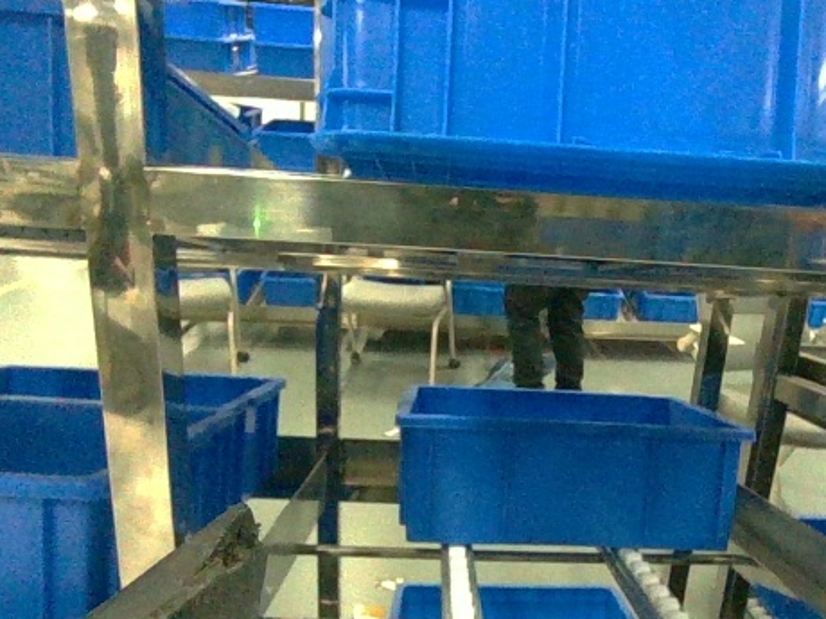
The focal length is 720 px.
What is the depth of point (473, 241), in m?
0.409
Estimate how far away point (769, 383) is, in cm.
117.9
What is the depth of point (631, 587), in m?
0.862
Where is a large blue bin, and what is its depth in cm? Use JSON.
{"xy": [501, 465], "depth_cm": 91.4}
